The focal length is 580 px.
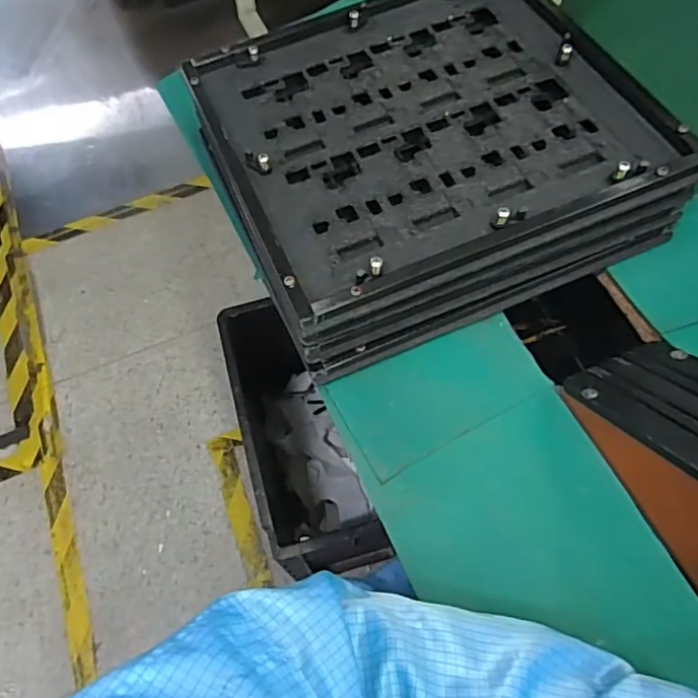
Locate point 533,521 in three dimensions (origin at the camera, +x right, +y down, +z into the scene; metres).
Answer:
(0.116, 0.111, 0.383)

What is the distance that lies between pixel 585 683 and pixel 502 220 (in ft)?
0.862

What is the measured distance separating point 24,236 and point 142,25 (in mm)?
850

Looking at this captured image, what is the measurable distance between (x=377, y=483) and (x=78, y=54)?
1.781m

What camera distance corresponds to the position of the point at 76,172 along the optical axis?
4.676 feet

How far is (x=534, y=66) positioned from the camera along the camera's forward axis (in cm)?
45.8

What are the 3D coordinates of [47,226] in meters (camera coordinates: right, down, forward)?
(-0.746, -0.302, 1.357)

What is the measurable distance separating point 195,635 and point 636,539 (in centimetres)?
26.8

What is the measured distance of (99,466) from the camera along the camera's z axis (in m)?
1.100

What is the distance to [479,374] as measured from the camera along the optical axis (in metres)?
0.420

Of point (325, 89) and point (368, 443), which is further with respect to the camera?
point (325, 89)

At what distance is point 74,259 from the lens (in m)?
1.304

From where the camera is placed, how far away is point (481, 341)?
43.0cm

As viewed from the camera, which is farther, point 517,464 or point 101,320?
point 101,320

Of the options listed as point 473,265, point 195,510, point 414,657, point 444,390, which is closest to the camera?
point 414,657

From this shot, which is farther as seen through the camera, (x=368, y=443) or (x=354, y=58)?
(x=354, y=58)

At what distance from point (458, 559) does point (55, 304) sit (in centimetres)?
115.8

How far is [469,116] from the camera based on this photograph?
43.9 cm

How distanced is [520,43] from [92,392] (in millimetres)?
1019

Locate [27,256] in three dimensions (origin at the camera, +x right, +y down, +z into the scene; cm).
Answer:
(-76.7, -22.2, 130.8)

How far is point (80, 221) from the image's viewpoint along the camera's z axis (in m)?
1.363

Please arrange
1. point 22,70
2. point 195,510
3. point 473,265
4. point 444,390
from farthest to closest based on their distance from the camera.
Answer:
point 22,70, point 195,510, point 444,390, point 473,265

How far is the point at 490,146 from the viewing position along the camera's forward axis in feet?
1.393
